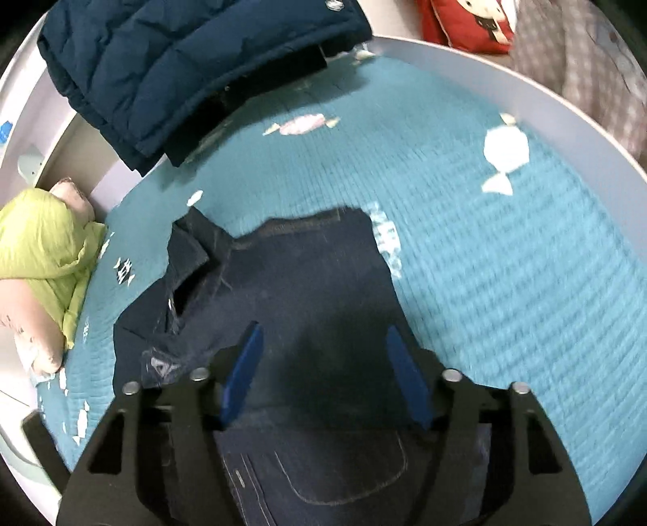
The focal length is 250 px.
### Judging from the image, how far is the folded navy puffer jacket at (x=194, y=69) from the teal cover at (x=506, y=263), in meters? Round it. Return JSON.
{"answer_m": 0.58}

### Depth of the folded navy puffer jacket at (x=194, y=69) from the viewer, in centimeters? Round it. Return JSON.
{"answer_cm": 33}

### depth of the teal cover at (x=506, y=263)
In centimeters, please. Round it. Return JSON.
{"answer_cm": 18}

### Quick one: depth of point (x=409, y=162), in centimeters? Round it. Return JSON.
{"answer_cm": 29}

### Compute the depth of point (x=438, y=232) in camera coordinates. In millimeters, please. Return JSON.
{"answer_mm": 228}

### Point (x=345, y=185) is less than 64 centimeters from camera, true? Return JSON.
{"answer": true}

